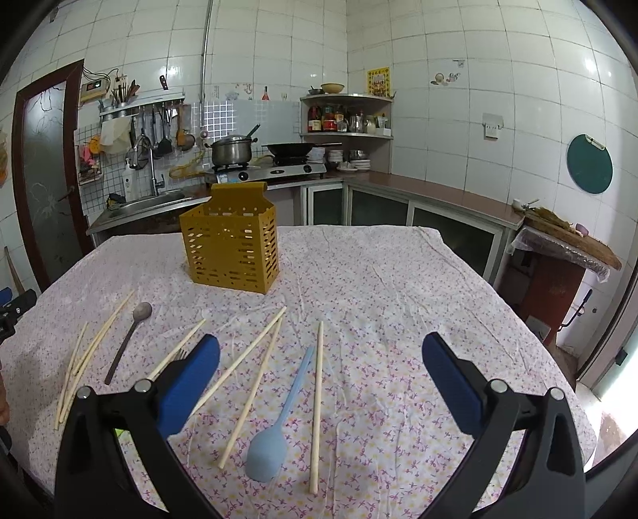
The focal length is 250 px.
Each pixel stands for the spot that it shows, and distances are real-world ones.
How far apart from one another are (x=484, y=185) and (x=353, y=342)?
5.200 feet

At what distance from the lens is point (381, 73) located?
159.5 centimetres

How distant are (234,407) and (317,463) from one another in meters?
0.103

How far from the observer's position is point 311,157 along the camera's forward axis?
1778mm

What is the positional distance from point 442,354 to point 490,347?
27.4 cm

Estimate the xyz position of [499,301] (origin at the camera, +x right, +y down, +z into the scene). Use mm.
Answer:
(331, 70, 359)

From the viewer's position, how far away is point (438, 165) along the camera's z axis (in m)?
1.546

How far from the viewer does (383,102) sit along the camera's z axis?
1.663 metres

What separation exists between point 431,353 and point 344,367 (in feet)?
0.624

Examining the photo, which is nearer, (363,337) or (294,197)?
(363,337)

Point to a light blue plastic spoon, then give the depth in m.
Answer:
(279, 423), 0.200 m

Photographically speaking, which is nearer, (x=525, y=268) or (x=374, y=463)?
(x=374, y=463)

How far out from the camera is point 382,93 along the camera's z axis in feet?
5.498

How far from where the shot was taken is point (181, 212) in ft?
3.669

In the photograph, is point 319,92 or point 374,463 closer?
point 374,463

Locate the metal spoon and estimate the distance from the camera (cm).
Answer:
(127, 339), 26.9 cm

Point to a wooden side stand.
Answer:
[566, 248]

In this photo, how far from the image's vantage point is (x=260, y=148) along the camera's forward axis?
1701mm

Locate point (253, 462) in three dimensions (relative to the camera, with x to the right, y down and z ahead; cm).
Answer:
(-5.8, 17.6, 15.7)

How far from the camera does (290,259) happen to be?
1.671 ft

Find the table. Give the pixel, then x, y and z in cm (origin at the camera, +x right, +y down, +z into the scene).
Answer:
(398,288), at (13.8, 4.4, 41.2)
